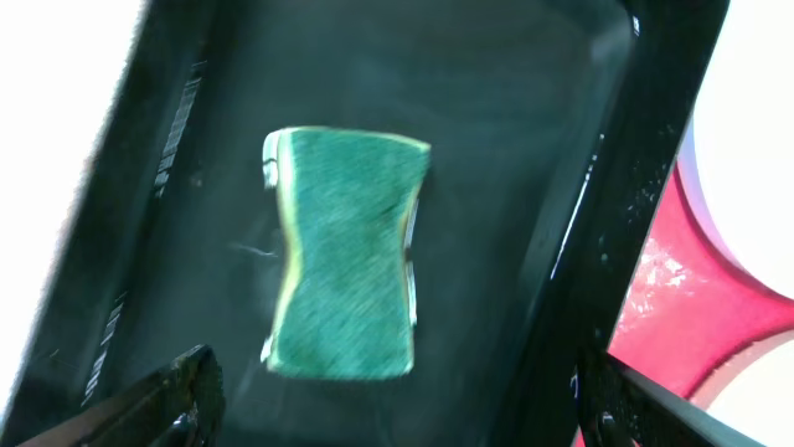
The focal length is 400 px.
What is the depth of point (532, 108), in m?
0.181
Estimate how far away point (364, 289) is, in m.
0.147
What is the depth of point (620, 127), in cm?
18.1
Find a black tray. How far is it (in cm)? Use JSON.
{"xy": [541, 87], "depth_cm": 18.1}
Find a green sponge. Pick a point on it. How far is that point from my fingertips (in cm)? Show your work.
Where the fingertips would meet: at (393, 367), depth ~ 9.5 cm
Green sponge: at (351, 171), depth ~ 14.1 cm
Ahead = object depth - fingertip depth = 14.1 - 9.5 = 4.6 cm
Right of the fingertips ~ -1.5 cm
Down from the fingertips ~ -5.2 cm
Total distance = sqrt(ahead**2 + right**2 + down**2) = sqrt(4.6**2 + (-1.5)**2 + (-5.2)**2) = 7.1 cm
